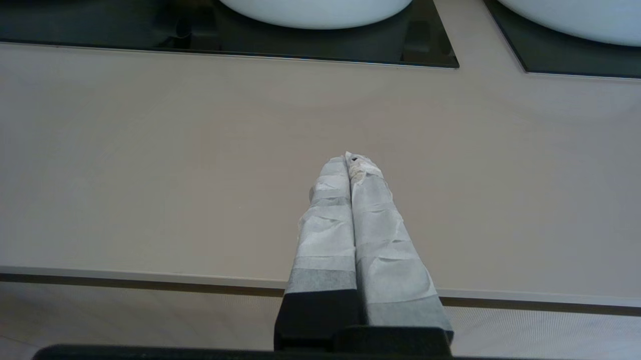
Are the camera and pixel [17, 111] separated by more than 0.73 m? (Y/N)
N

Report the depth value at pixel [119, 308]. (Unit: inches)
Maybe 9 in.

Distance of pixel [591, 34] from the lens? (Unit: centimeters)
Maybe 39 cm.

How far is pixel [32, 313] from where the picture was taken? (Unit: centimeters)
I'd estimate 22 cm.

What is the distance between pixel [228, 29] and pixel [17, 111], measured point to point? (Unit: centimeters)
That's roughly 23 cm.

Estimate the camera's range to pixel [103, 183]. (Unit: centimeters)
26 cm, roughly.

